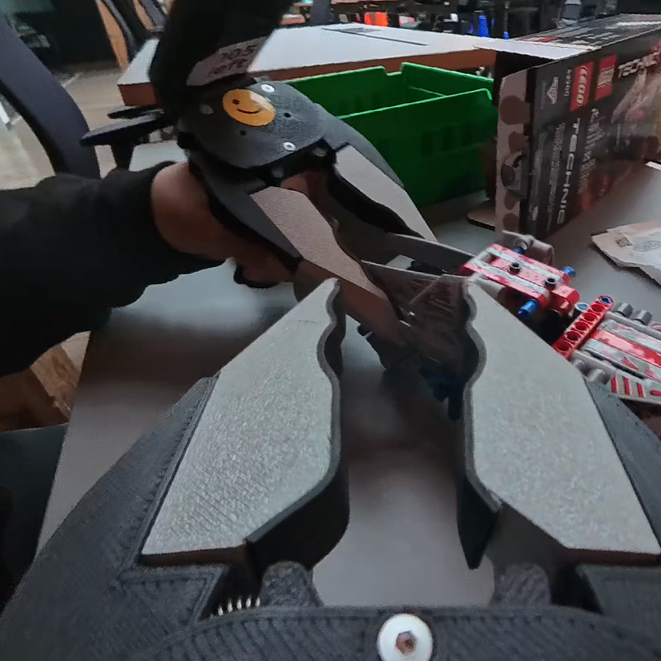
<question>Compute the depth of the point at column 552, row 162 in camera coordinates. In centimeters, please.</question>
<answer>Close to 32.9 cm.</answer>
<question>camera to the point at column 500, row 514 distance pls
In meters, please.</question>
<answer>Depth: 0.065 m.</answer>
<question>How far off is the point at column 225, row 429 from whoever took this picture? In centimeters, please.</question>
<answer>8.6 cm or so.</answer>
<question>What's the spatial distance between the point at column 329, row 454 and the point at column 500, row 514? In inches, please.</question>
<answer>I get 1.1 in.</answer>
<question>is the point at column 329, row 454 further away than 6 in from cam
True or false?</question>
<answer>False.</answer>
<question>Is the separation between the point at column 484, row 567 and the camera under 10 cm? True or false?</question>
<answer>False.</answer>
